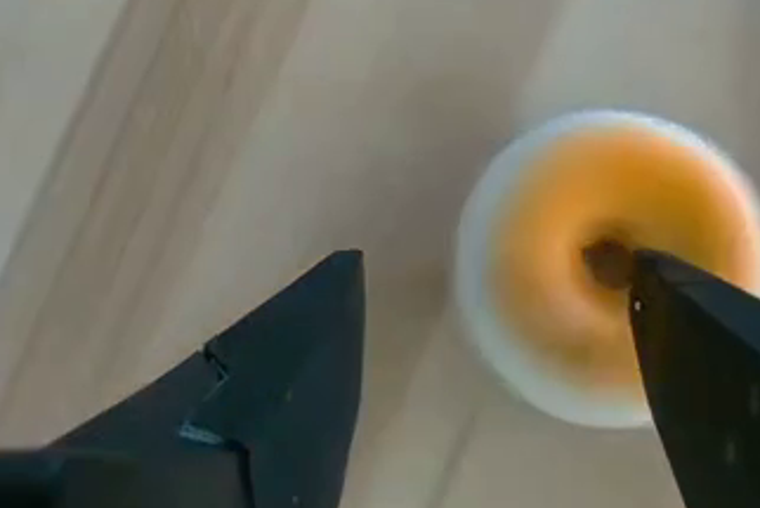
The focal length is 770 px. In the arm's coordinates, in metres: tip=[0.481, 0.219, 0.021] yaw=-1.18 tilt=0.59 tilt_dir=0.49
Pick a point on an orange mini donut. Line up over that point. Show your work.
Orange mini donut: pixel (612, 277)
Where the gripper would land: (509, 293)
Error right in the picture ≈ 0.016 m
Error up in the picture ≈ 0.002 m
Picture right, in the arm's axes = (cos(yaw), sin(yaw)) = (cos(-1.18), sin(-1.18)) = (0.381, -0.925)
Picture up, in the arm's axes = (-sin(yaw), cos(yaw)) = (0.925, 0.381)
Move = error right × picture right + error up × picture up = 0.016 × (0.381, -0.925) + 0.002 × (0.925, 0.381) = (0.008, -0.014) m
Target = tip + move = (0.481, 0.219) + (0.008, -0.014) = (0.489, 0.205) m
Distance to move = √(0.008² + (-0.014)²) = 0.016 m
Lined up before the move (within 0.02 m)? 0.016 < 0.02, so yes
